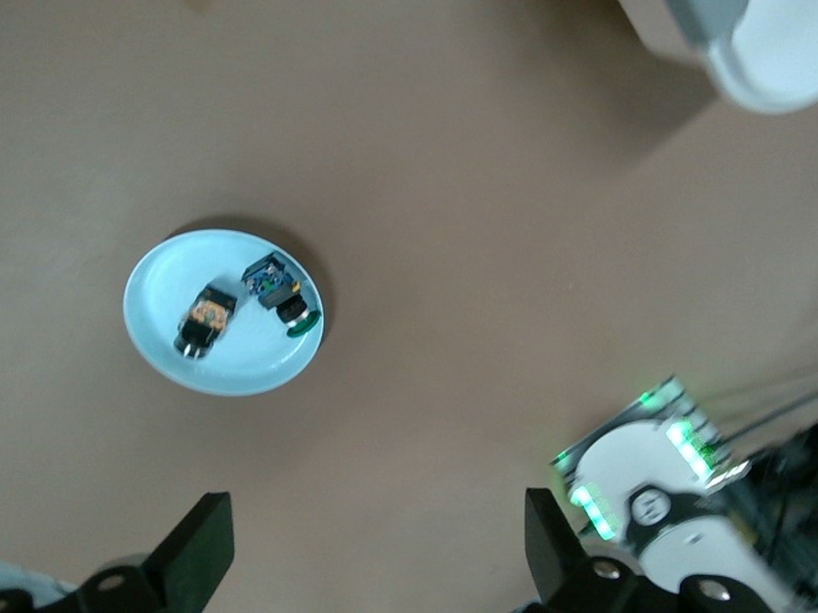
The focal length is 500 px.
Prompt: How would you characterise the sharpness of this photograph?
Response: The image is somewhat soft, with fine details appearing slightly blurred.

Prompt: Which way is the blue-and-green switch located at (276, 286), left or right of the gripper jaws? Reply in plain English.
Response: Aligning the TCP with the blue-and-green switch located at (276, 286) requires a shift to the left.

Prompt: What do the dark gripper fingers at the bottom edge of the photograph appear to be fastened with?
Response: Metal screws or bolts

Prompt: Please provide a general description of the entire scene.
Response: A round, pale blue plate holding two small, dark, component-like objects rests on a plain brownish surface. Mechanical equipment with white parts and glowing green lights is visible at the lower right, and part of a pale, rounded object appears at the upper right. Dark gripper parts extend into view along the bottom edge.

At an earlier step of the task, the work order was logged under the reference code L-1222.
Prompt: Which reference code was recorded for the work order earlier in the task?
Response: The recorded reference code was L-1222.

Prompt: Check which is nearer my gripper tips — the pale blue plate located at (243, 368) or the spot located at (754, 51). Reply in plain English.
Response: Between the pale blue plate located at (243, 368) and the spot located at (754, 51), the end effector is closest to the spot located at (754, 51).

